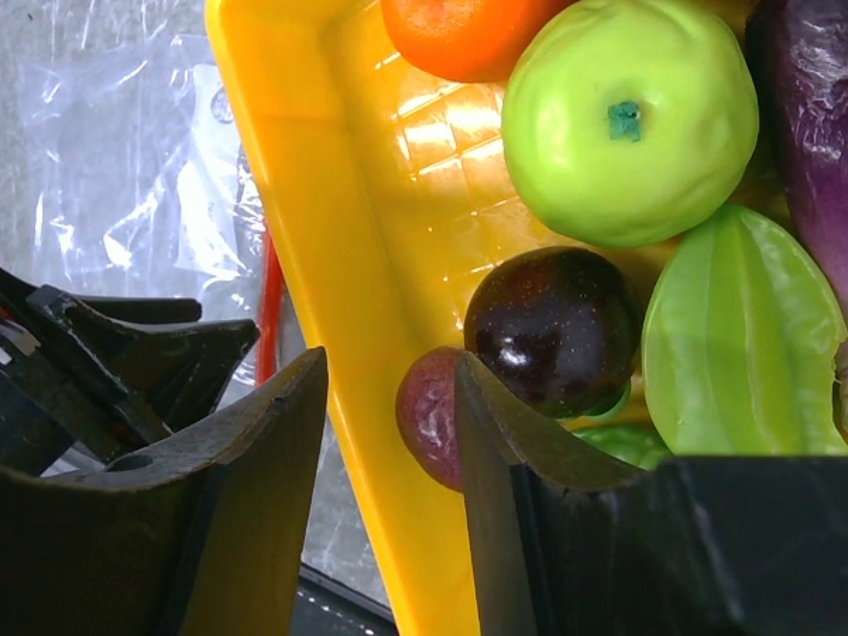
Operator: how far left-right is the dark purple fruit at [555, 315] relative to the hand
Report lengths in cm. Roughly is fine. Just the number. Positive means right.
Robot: +6
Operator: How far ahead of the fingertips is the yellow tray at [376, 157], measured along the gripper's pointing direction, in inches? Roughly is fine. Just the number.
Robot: 6
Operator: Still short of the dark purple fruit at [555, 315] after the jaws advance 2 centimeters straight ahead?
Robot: yes
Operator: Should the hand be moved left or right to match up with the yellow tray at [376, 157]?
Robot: left
